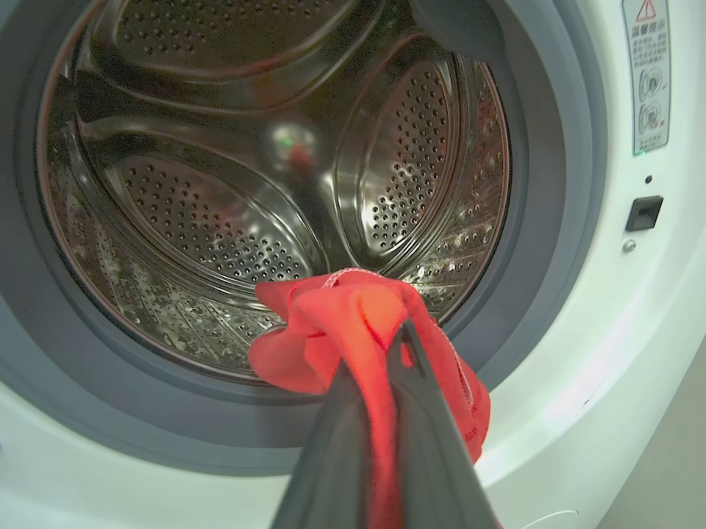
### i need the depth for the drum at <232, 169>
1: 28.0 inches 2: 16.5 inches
2

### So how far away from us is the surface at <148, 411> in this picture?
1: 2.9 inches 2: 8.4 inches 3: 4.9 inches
2

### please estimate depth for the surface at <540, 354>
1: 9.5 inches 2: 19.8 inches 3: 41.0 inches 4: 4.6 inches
1

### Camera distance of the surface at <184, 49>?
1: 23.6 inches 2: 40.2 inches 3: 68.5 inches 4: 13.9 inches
4

